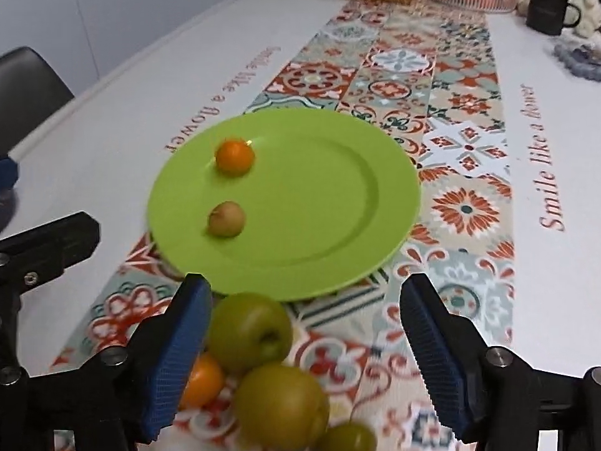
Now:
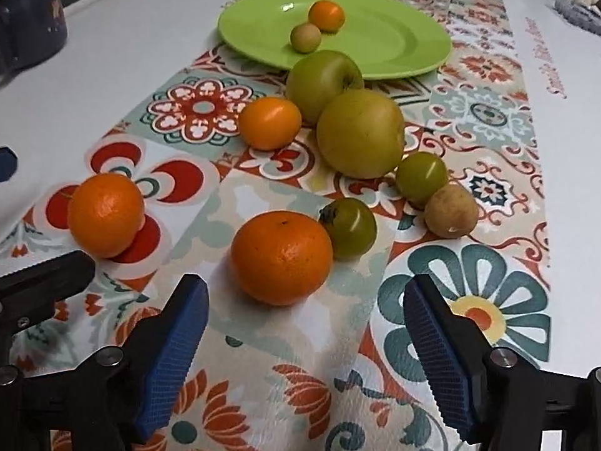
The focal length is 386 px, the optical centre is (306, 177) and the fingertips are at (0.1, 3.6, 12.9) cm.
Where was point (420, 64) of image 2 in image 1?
[376, 253]
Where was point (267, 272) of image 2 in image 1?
out of view
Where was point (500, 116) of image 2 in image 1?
[471, 301]
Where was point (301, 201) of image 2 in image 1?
out of view
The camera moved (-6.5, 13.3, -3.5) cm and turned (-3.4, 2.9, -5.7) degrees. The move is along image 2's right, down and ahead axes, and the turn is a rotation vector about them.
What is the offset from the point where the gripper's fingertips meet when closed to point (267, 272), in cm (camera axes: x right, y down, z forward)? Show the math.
Same point in image 1: out of view, so can't triangulate
Depth ≈ 14.4 cm
Right of the camera = (x - centre x) * depth / focal length = (267 - 306) * 14.4 / 386 = -1.5 cm
Down from the camera = (y - centre y) * depth / focal length = (272 - 177) * 14.4 / 386 = 3.5 cm
From the fingertips = (right, down, depth) - fingertips = (-1.5, 3.5, 14.4) - (0.1, 3.6, 12.9) = (-1.6, -0.1, 1.5) cm
Between the fingers? maybe
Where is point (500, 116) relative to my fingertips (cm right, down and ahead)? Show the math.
Same point in image 1: (471, 301)
Lens distortion: too large to triangulate
Depth ≈ 28.7 cm
Right of the camera ≈ 16.0 cm
Down from the camera ≈ -5.0 cm
From the fingertips = (right, down, depth) - fingertips = (16.0, -5.0, 28.7) - (0.1, 3.6, 12.9) = (15.9, -8.6, 15.8) cm
Between the fingers? no
